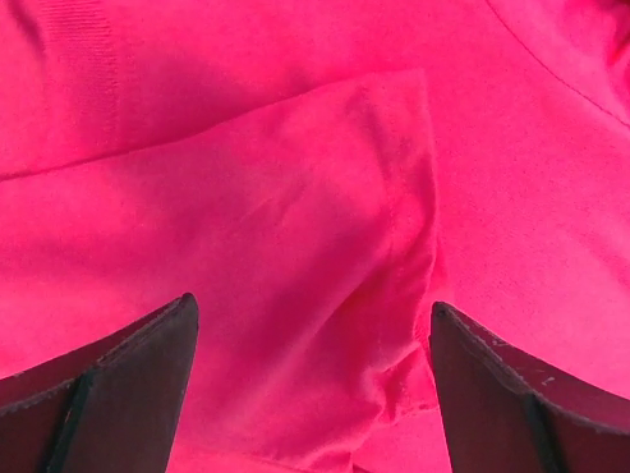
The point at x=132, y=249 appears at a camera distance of 18 cm.
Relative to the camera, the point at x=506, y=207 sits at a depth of 22 cm.
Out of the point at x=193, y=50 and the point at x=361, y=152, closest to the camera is the point at x=193, y=50.
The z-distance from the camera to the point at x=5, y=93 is 15 cm.
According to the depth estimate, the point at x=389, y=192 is 20 cm from the camera.
